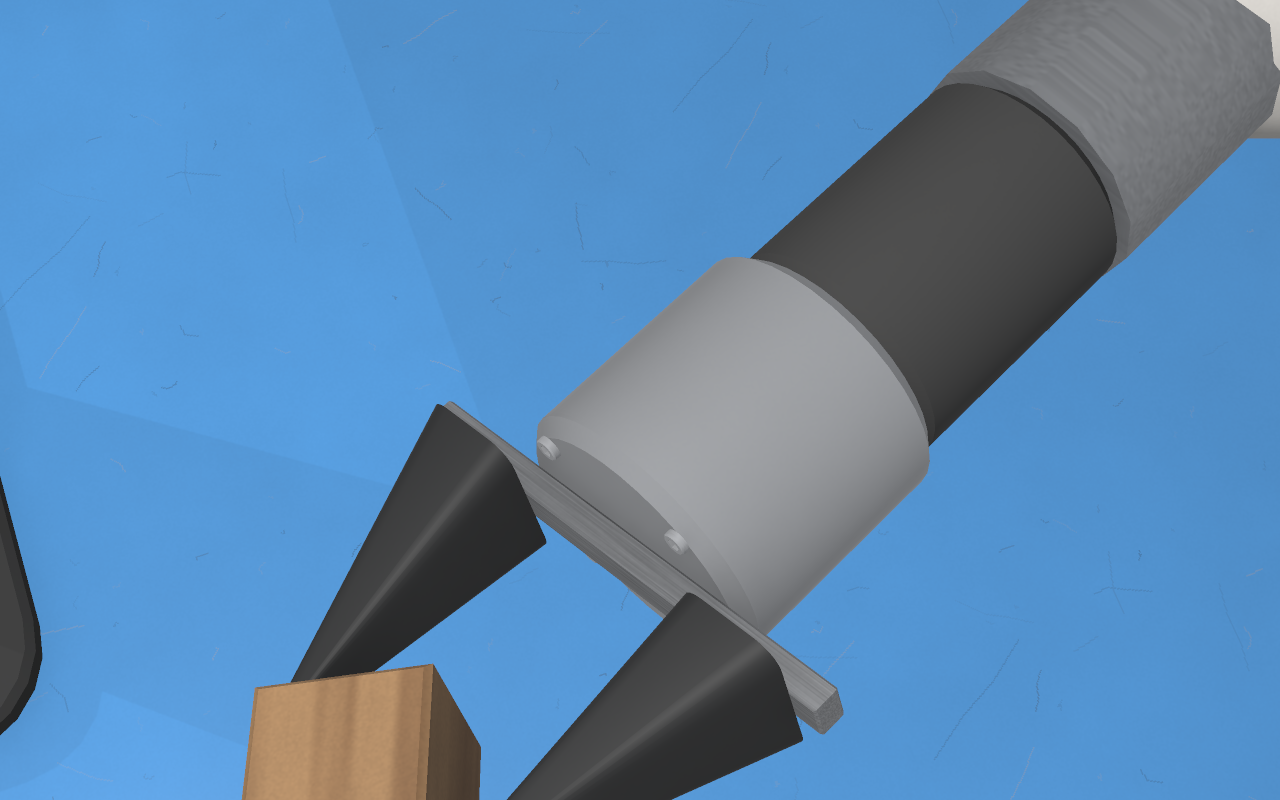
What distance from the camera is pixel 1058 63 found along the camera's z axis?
0.39 meters

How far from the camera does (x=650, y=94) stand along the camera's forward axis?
556mm

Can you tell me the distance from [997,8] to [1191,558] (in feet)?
0.54

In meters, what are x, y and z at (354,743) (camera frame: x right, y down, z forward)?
(-0.048, 0.058, 0.345)

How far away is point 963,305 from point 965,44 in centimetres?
20.3

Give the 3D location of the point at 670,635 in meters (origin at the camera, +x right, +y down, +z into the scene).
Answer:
(0.005, 0.040, 0.346)

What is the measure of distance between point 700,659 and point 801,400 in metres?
0.05

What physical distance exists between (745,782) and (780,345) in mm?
157

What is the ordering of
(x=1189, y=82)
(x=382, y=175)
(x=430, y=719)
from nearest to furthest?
(x=430, y=719)
(x=1189, y=82)
(x=382, y=175)

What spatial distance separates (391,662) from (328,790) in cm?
15.6

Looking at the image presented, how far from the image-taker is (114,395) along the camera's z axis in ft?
1.72

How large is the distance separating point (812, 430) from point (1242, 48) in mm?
123

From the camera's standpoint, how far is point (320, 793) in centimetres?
34.0

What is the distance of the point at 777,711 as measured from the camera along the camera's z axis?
1.146ft

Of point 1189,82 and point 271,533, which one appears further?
point 271,533

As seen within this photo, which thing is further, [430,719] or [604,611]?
[604,611]

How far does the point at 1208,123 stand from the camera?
40.3 centimetres

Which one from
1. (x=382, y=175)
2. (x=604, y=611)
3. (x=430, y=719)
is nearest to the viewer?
(x=430, y=719)

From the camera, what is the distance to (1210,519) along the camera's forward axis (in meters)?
0.51

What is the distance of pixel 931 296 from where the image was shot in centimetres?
37.5

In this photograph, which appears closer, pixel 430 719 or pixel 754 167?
pixel 430 719

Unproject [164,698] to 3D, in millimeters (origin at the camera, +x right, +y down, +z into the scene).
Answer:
(-115, 72, 493)

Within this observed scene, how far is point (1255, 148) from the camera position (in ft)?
1.80
